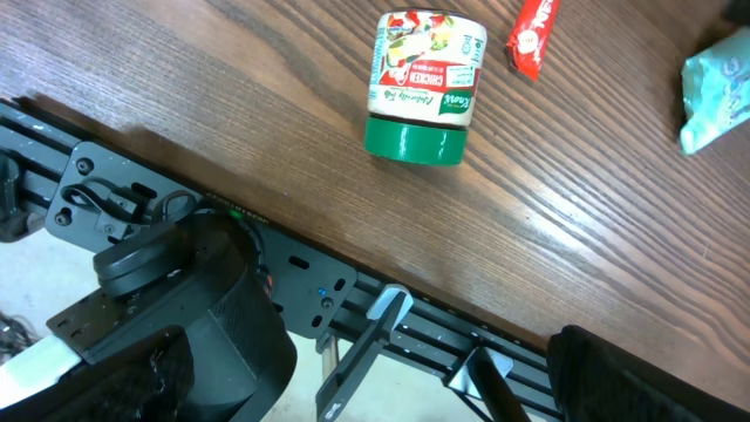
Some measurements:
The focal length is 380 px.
To aim at the green-lidded chicken stock jar located at (430,42), must I shift up or down in what my camera sees?
up
How far sideways must you move the gripper to be aligned with the green-lidded chicken stock jar located at (430,42)?
1.2 in to the right
How far is it, along the gripper's heading, from the fingertips to the green-lidded chicken stock jar located at (430,42)?
6.1 in
